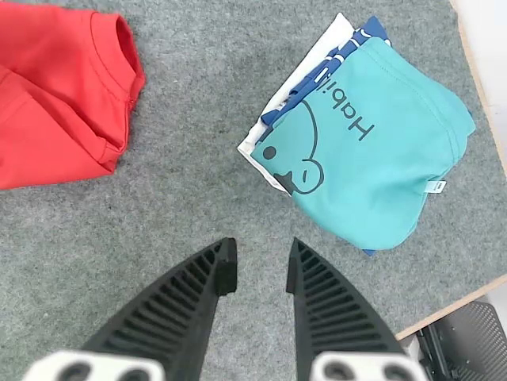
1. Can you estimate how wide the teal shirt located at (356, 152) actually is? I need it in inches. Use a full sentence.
Side to side, the width of the teal shirt located at (356, 152) is about 5.1 in.
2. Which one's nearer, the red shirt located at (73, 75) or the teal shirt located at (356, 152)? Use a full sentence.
Checking the red shirt located at (73, 75) against the teal shirt located at (356, 152), the one with less depth is the red shirt.
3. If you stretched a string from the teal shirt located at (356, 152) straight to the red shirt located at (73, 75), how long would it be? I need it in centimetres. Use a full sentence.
In the real scene, the teal shirt located at (356, 152) and the red shirt located at (73, 75) are separated by 22.4 cm, point to point.
